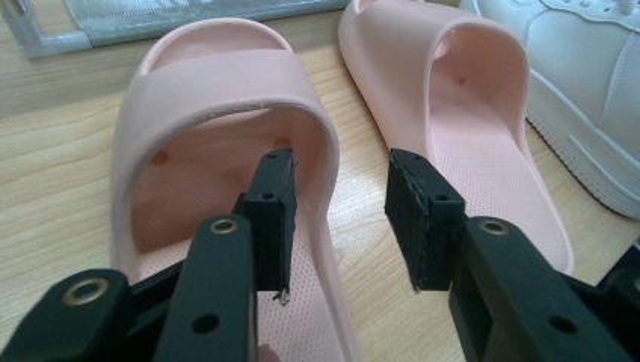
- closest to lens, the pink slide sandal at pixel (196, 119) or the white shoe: pink slide sandal
